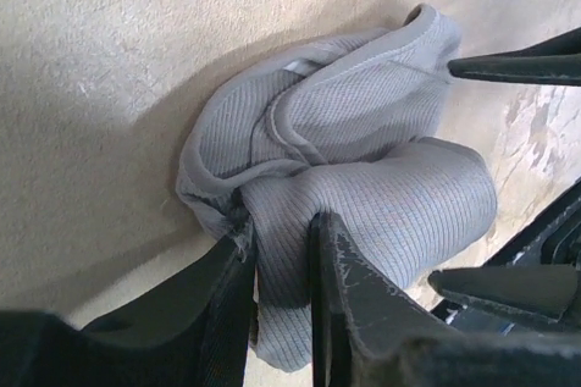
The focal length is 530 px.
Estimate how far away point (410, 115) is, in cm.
19.0
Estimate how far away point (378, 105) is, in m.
0.18
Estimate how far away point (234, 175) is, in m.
0.15
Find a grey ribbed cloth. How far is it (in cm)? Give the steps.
Pixel: (308, 143)
Endpoints: (287, 50), (404, 286)
Size in the image = sqrt((404 - 287)^2 + (286 - 50)^2) = 263 px
Real size ≈ 7.7 cm
Distance from the camera = focal length * real size / size in the image = 530 * 7.7 / 263 = 15.5 cm
